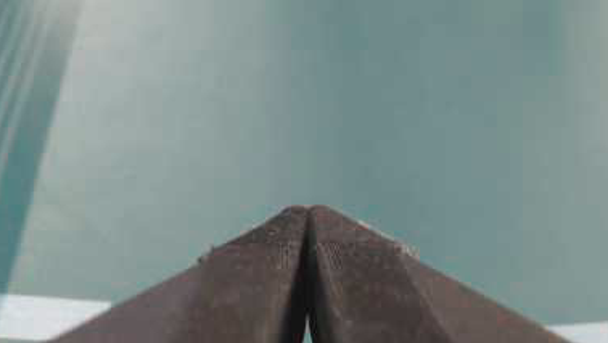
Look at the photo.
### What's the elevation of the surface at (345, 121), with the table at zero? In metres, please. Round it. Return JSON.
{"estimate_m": 0.00}

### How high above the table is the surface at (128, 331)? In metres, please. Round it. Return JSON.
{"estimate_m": 0.20}

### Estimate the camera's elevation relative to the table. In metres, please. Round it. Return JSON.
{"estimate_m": 0.27}

